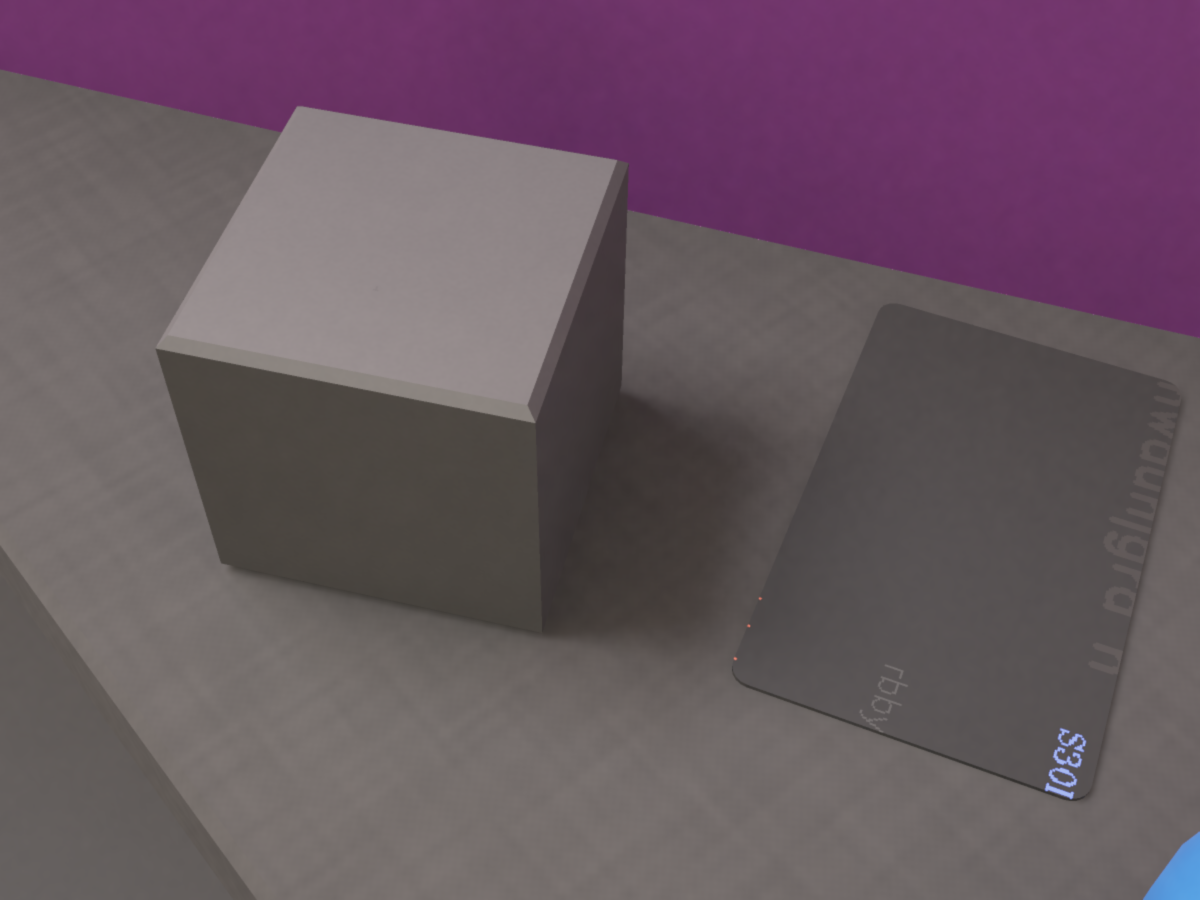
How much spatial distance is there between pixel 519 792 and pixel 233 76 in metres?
0.16

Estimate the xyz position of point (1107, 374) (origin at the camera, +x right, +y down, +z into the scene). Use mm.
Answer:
(89, -13, 272)

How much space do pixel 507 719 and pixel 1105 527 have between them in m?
0.10

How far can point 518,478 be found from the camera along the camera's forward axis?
208 mm

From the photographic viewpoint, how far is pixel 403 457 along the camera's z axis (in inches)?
8.31

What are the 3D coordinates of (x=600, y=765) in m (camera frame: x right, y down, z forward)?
(0.000, 0.045, 0.224)

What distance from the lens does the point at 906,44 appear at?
0.25 metres

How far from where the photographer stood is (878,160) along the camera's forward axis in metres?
0.27

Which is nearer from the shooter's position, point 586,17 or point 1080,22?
point 1080,22

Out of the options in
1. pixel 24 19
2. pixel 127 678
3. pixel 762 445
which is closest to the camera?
pixel 127 678

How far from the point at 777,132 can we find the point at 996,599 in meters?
0.09

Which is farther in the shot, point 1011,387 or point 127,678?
point 1011,387

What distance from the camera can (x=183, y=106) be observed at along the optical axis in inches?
12.43

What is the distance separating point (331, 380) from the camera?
0.665 feet

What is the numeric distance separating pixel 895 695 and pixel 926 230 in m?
0.09

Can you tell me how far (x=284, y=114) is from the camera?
309 millimetres

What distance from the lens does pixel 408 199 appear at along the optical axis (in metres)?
0.22
